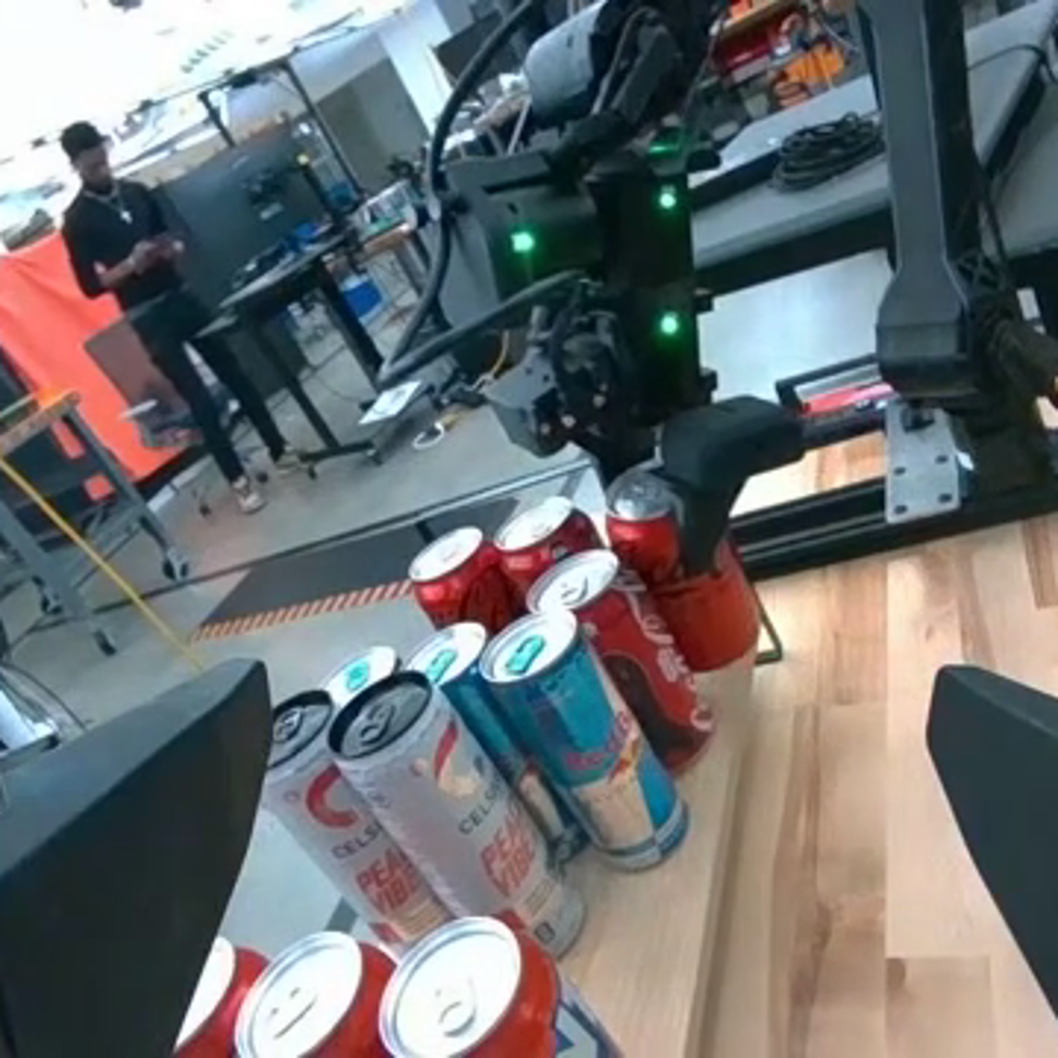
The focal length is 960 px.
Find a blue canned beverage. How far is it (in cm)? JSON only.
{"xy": [562, 706], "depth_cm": 44.0}
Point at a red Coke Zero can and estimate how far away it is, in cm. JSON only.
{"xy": [706, 601], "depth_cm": 53.9}
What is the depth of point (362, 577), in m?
3.398
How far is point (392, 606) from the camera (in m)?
3.077
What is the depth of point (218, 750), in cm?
9.1
